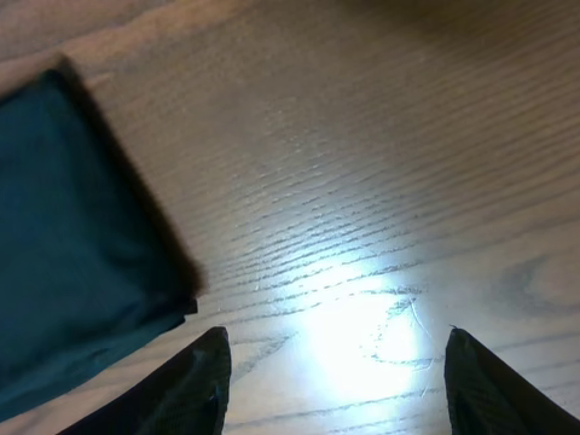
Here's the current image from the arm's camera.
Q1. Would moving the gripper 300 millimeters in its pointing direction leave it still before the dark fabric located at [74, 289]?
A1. no

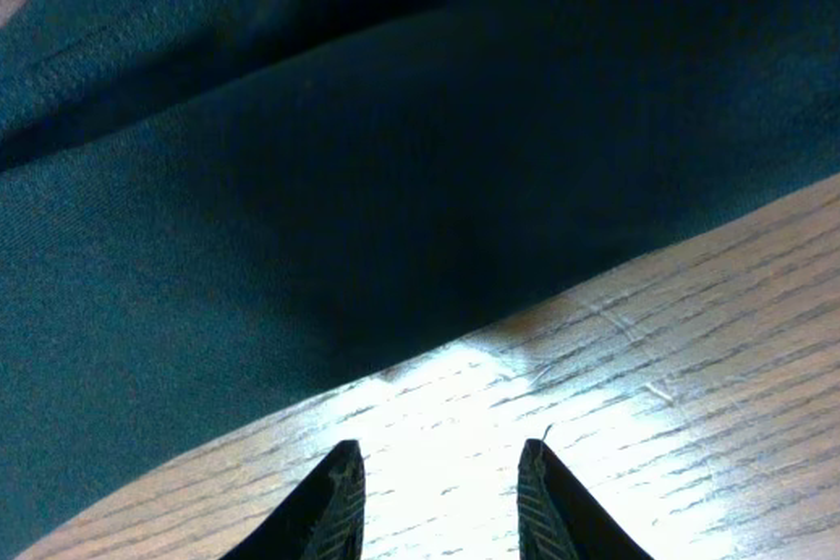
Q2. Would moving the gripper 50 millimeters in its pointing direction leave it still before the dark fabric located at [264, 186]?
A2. no

